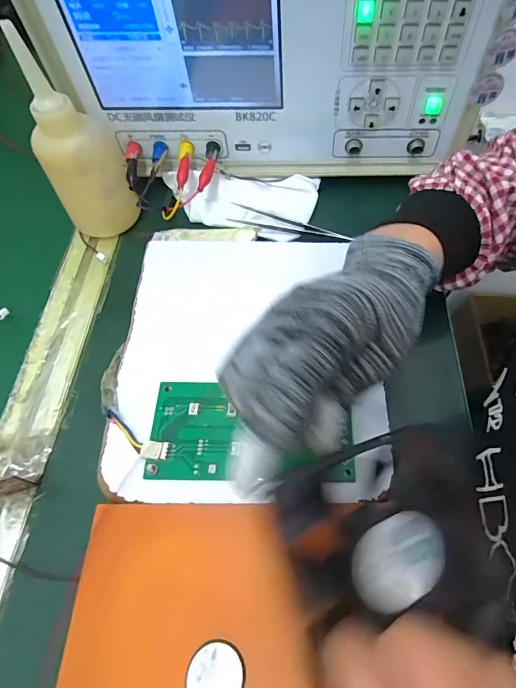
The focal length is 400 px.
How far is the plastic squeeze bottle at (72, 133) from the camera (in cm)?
33.0
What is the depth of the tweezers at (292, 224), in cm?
37.3
